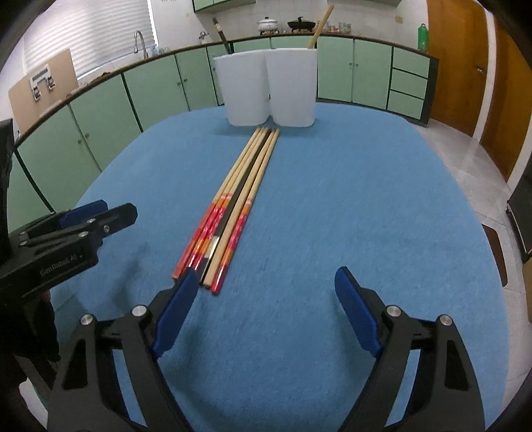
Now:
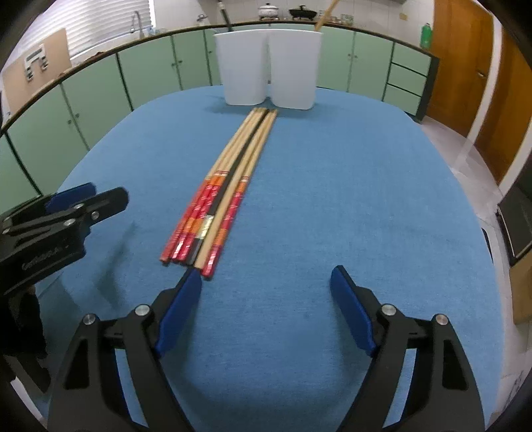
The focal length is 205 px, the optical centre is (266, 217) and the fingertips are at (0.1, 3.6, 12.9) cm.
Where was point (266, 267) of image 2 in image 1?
[268, 283]
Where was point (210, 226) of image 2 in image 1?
[217, 246]
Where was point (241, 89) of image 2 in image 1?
[243, 111]
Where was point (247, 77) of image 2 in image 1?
[248, 99]
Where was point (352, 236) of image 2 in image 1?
[345, 250]
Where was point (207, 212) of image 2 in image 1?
[214, 233]
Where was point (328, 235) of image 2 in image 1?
[323, 251]
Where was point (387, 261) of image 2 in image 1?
[379, 272]
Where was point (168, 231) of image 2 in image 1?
[178, 251]
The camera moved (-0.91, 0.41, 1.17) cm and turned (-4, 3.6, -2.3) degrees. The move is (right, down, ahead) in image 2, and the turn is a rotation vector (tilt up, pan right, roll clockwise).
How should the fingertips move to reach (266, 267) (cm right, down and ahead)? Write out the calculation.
Match in image 1: (268, 283)
Lens distortion: small
With the camera's turn undone = (268, 283) rotated by (4, -3.6, 2.3) degrees = (253, 267)
Disparity in x = 253 - 266 = -13 px
Pixels from centre = 253 - 266 = -13 px
Depth = (focal length * move right - pixels from centre * move ahead) / disparity = (205 * (-0.91) - (-13) * 1.17) / (-13) = (-186.55 - (-15.21)) / (-13) = -171.34 / (-13) = 13.2 cm
Right of the camera = (x - centre x) * depth / focal length = (266 - 266) * 13.2 / 205 = 0.0 cm
Down from the camera = (y - centre y) * depth / focal length = (267 - 217) * 13.2 / 205 = 3.2 cm
From the fingertips = (right, down, depth) - fingertips = (0.0, 3.2, 13.2) - (0.1, 3.6, 12.9) = (-0.1, -0.4, 0.3) cm
If I closed now, would that point be between the fingertips? yes
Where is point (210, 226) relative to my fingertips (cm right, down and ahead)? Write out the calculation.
Match in image 1: (217, 246)
Lens distortion: small
With the camera's turn undone = (217, 246) rotated by (4, -3.6, 2.3) degrees = (203, 230)
Disparity in x = 203 - 210 = -7 px, too small to triangulate
Depth: about 14.2 cm
Right of the camera = (x - centre x) * depth / focal length = (210 - 266) * 14.2 / 205 = -3.9 cm
Down from the camera = (y - centre y) * depth / focal length = (226 - 217) * 14.2 / 205 = 0.6 cm
From the fingertips = (right, down, depth) - fingertips = (-3.9, 0.6, 14.2) - (0.1, 3.6, 12.9) = (-4.0, -3.0, 1.3) cm
If I closed now, would that point be between the fingertips? no
